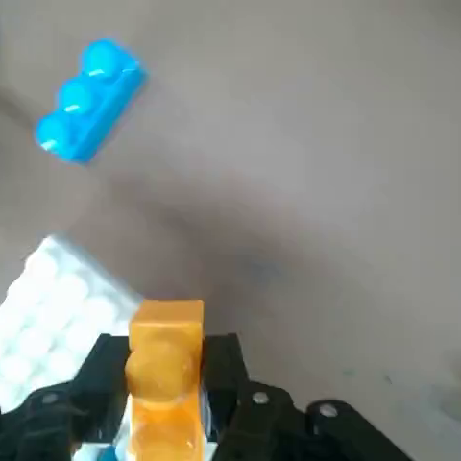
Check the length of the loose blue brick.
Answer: about 3.8 in
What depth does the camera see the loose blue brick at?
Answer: about 10.8 in
